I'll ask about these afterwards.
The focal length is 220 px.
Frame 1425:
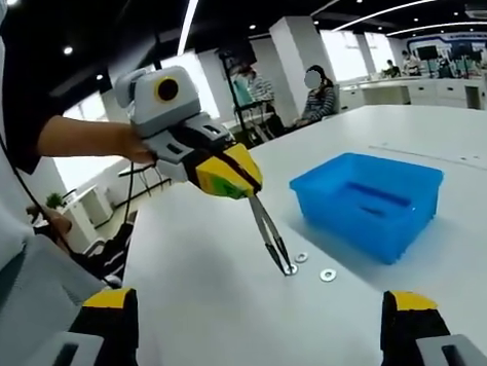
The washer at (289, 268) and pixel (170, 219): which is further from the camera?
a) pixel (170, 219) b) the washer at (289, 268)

a

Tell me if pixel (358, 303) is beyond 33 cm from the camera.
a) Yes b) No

b

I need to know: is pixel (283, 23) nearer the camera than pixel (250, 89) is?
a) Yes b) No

b

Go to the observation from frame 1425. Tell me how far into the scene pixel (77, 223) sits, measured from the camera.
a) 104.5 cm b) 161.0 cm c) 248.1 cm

c

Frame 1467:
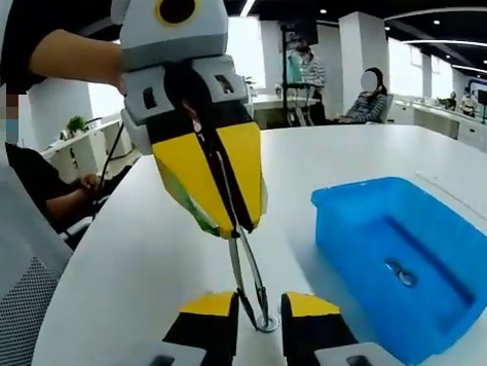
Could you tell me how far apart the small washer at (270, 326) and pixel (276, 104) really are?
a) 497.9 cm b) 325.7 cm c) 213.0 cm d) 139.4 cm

c

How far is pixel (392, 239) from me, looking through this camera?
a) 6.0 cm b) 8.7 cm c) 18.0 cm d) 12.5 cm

c

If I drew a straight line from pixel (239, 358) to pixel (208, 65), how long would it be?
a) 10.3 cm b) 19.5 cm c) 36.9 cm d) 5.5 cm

b

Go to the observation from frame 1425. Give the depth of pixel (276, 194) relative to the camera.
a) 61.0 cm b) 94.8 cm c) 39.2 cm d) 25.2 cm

c

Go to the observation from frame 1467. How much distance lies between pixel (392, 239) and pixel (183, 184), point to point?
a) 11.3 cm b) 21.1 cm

b

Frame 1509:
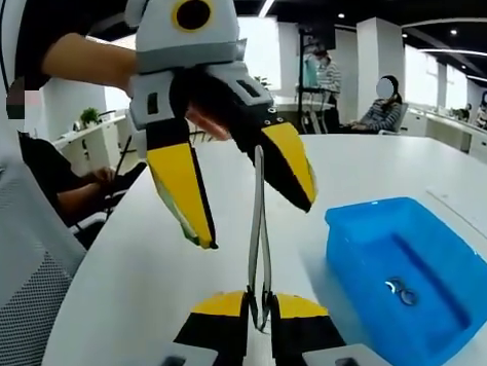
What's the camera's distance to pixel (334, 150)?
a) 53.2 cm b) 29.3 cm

a

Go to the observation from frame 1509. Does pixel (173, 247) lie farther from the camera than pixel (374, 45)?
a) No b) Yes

a

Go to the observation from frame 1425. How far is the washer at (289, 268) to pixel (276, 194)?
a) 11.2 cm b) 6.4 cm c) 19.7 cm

c

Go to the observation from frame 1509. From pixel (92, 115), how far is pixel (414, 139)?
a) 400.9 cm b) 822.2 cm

a

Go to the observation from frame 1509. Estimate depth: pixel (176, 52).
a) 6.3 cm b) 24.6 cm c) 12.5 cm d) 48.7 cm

c

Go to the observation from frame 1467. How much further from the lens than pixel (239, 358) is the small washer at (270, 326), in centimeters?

2.0 cm

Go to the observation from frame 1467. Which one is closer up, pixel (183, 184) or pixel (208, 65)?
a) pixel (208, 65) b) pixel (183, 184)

b

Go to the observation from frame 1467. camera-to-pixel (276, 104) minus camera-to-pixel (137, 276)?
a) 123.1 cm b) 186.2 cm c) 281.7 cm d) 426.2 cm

b

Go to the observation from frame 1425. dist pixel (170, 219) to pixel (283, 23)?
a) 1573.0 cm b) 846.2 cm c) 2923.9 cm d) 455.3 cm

d

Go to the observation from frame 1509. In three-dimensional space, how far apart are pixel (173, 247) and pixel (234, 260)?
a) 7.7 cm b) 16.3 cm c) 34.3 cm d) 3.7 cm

a

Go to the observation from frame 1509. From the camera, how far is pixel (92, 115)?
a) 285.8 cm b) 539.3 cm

a

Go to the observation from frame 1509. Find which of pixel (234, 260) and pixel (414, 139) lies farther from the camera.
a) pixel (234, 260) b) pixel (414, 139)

b

